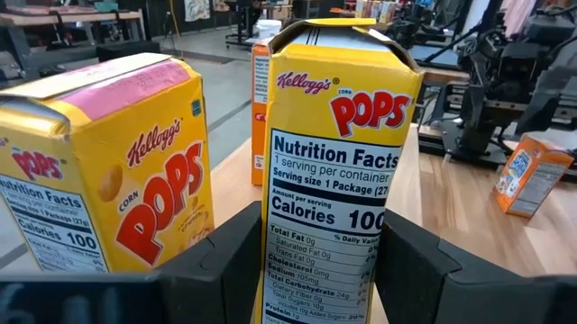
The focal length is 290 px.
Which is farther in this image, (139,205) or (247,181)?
(247,181)

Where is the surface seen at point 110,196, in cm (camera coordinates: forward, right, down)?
(9.5, -5.9, 1.1)

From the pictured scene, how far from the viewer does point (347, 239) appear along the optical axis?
8.1 cm

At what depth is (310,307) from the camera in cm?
9.0

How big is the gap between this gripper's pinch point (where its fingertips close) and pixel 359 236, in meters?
0.030

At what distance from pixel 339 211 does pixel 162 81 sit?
85 mm

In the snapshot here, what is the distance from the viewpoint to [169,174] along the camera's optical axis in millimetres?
126

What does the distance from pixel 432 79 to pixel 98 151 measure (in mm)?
1688

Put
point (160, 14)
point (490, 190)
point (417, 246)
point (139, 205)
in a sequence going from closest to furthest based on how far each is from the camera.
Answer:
point (417, 246), point (139, 205), point (490, 190), point (160, 14)

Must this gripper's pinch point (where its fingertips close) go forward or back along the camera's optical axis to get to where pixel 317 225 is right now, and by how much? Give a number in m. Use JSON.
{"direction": "back", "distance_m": 0.028}

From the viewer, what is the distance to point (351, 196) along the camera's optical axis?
0.254 feet

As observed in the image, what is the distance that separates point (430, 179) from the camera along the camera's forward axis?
58.1cm

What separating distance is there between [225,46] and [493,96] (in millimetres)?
6187

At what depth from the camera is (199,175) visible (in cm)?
15.1

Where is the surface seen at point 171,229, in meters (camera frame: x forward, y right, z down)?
(0.134, -0.054, 0.030)

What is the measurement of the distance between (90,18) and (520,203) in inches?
138.71

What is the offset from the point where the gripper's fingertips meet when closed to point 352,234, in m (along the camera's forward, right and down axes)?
(-0.029, 0.007, 0.000)

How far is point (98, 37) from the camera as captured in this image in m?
3.433

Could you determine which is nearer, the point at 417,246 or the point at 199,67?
the point at 417,246

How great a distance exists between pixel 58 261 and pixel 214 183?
0.523 feet

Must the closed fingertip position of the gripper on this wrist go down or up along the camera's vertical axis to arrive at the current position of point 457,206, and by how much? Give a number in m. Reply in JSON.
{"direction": "down", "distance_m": 0.055}

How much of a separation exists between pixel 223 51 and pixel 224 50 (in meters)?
0.029

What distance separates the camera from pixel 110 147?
0.302 feet

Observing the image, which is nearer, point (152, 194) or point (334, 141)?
point (334, 141)

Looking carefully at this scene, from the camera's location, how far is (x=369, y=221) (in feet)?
0.260

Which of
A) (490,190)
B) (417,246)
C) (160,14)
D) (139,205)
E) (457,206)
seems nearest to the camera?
(417,246)

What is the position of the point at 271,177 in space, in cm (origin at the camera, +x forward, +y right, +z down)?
(8.3, -0.5, 0.4)
